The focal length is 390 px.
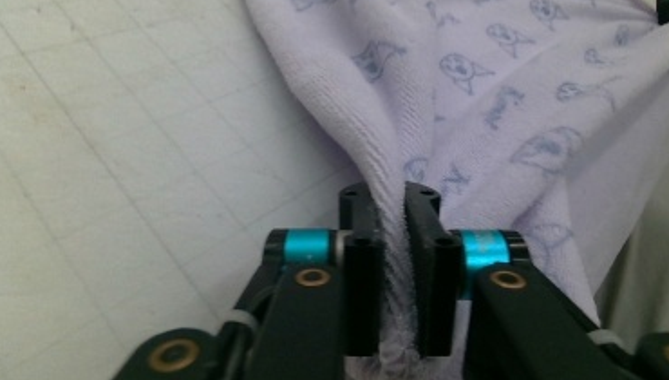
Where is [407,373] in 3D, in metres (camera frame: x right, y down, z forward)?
(0.016, 0.040, 0.084)

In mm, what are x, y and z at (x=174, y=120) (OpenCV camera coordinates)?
(-54, -23, 134)

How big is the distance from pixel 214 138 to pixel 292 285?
0.081 metres

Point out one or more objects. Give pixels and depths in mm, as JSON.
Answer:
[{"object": "lilac towel", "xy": [505, 107], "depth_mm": 159}]

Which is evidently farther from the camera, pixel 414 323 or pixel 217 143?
pixel 217 143

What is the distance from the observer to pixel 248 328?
2.49 inches

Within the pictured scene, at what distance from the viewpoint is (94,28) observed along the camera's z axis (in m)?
0.150

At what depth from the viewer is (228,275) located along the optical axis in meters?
0.108

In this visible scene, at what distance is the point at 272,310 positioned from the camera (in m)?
0.061

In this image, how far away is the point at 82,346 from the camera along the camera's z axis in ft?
0.296

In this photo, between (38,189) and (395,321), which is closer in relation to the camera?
(395,321)

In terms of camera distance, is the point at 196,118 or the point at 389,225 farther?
the point at 196,118

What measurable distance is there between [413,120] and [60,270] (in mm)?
108

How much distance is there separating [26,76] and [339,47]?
0.105 metres

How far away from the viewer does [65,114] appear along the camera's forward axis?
0.125 metres

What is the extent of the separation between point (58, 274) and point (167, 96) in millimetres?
68

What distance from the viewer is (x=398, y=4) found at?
6.49 inches

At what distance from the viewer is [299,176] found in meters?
0.133
